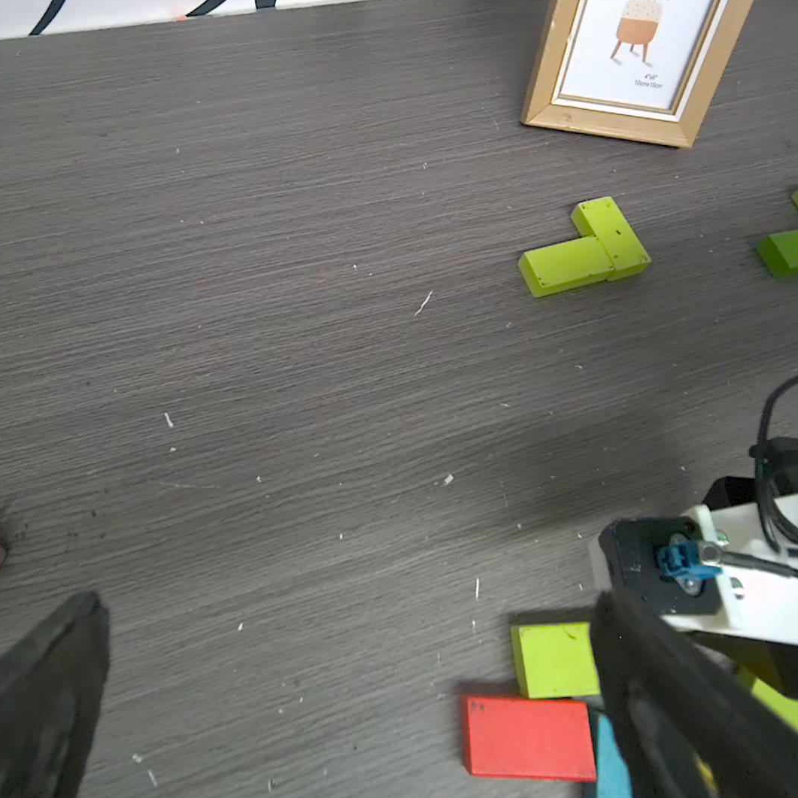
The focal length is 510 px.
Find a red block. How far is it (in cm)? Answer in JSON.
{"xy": [526, 739], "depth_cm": 23.9}
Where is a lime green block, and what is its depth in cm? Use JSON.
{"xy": [556, 670], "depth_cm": 25.1}
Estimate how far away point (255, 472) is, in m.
0.301
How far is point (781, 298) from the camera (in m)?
0.371
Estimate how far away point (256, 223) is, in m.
0.382
